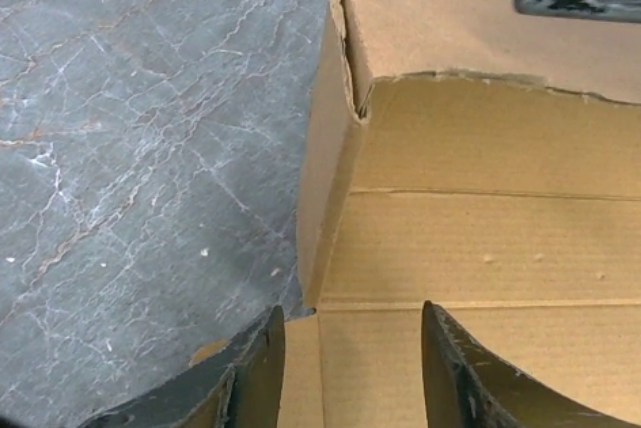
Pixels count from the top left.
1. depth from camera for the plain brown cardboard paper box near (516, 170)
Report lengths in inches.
About 8.1 in.
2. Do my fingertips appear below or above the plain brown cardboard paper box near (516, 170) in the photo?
Below.
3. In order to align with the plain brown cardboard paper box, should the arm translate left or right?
Right.
